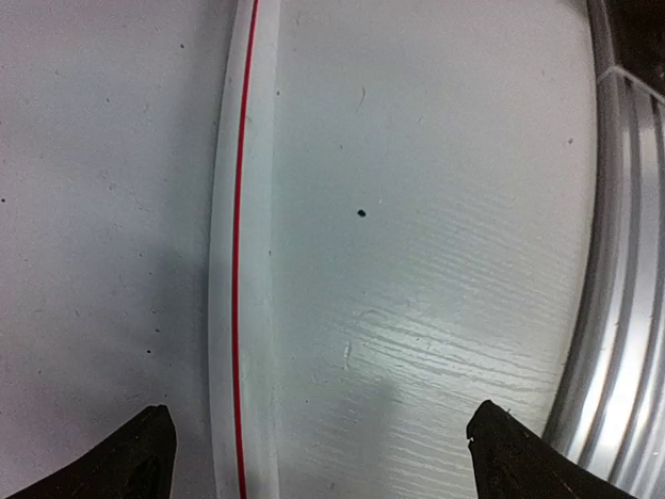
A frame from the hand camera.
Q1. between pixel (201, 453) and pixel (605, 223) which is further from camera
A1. pixel (605, 223)

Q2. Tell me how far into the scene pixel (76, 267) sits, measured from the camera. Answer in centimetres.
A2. 15.2 centimetres

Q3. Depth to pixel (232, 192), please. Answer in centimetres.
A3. 16.4 centimetres

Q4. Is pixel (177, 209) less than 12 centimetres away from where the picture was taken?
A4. no

